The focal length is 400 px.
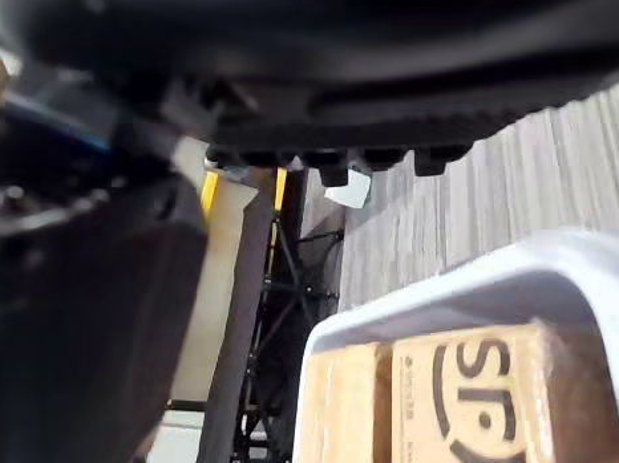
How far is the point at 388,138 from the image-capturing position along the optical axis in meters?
0.07

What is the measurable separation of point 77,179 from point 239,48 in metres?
0.03

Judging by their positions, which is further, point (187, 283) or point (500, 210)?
point (500, 210)

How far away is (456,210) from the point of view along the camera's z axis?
4.031ft

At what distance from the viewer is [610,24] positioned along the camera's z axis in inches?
1.91

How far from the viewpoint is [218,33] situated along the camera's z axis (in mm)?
47

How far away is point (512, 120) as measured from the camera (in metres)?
0.07

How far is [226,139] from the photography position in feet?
0.22

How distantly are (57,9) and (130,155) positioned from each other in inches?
0.75

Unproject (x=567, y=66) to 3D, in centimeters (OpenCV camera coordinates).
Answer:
(3.4, -2.2, 5.3)

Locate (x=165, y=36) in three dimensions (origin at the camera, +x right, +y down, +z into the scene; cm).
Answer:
(-1.7, -2.3, 4.7)

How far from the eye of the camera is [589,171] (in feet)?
2.84

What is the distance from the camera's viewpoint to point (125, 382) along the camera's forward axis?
0.06 meters

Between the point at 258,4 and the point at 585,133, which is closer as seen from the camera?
the point at 258,4

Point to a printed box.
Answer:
[476,442]

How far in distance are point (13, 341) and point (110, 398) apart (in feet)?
0.07

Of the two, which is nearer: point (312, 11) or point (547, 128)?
point (312, 11)

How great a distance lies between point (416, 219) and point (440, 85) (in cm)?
140.7
